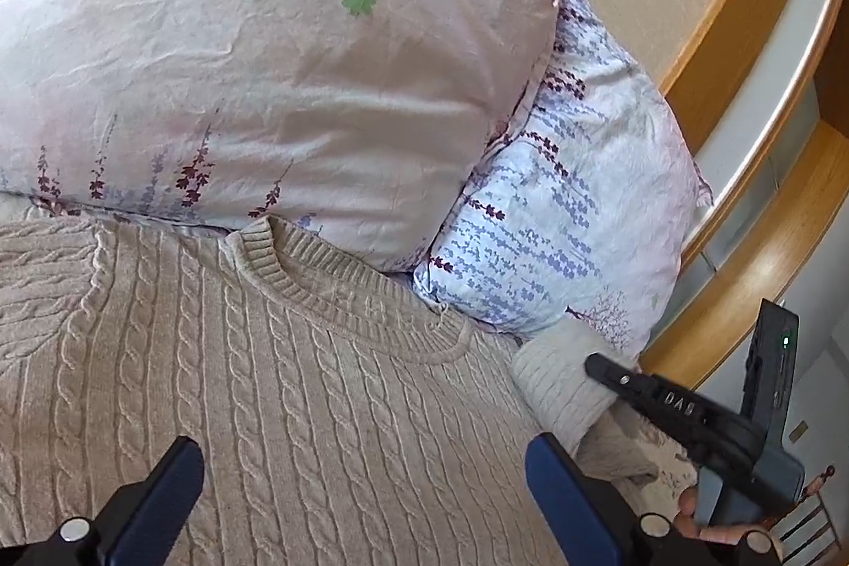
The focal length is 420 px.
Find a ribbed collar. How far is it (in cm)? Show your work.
Position in the image: (349, 306)
Opposite edges: (229, 235), (458, 359)
Size in pixels = √((458 − 229)² + (359 − 235)²) = 260 px
True size ≈ 20.1 cm
Distance = focal length × true size / size in pixels = 420 × 20.1 / 260 = 32.5 cm
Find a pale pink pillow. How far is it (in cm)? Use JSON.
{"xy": [205, 58], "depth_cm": 18.4}
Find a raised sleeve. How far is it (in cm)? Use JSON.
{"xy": [559, 381], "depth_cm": 30.9}
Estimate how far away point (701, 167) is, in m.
0.523
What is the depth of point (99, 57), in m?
0.158
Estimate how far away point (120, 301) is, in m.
0.193
